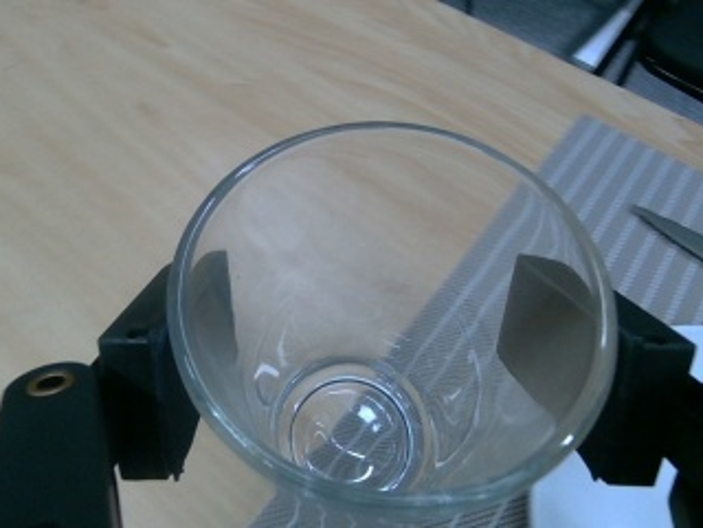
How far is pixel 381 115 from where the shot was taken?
324 millimetres

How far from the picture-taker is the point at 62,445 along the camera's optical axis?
5.4 centimetres

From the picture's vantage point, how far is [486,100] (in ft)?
1.124

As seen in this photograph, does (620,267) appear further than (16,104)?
No

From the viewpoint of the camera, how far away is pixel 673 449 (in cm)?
7.6

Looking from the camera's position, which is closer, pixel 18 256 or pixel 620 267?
pixel 18 256

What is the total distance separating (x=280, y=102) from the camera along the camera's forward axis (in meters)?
0.322

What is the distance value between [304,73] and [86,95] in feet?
0.489

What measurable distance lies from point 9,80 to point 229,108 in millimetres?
154

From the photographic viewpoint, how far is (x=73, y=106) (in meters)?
0.302

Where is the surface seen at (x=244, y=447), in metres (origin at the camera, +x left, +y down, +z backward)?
(0.014, 0.024, -0.063)

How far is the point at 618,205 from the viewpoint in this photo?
301 mm

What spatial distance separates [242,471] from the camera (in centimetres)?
20.0

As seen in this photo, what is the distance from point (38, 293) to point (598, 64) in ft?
2.928

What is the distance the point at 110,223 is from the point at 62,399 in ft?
0.730

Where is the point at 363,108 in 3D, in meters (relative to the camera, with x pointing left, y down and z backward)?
(-0.008, -0.106, -0.326)

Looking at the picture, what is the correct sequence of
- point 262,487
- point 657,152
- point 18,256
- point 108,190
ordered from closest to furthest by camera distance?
point 262,487 → point 18,256 → point 108,190 → point 657,152
